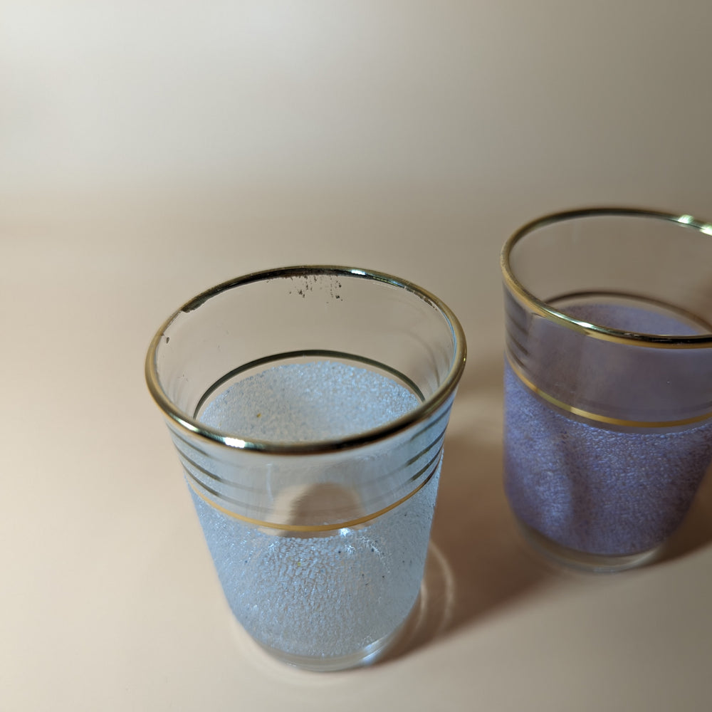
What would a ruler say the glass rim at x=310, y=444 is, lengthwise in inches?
approx. 2.0 inches
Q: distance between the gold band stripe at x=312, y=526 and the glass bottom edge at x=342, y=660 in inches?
approx. 1.5 inches
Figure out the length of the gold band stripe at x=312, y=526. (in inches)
approx. 1.5 inches
